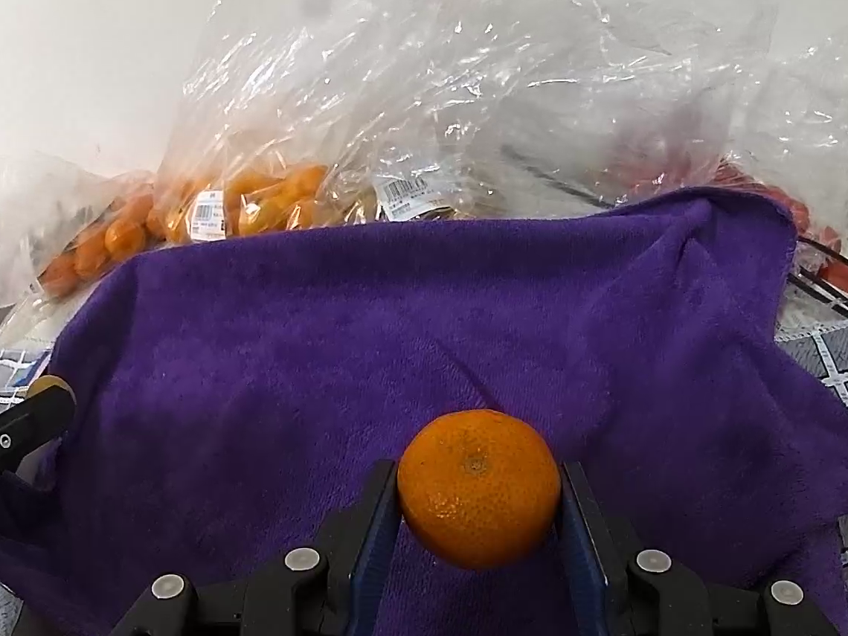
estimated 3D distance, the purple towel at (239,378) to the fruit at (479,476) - 6 inches
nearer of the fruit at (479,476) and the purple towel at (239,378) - the fruit
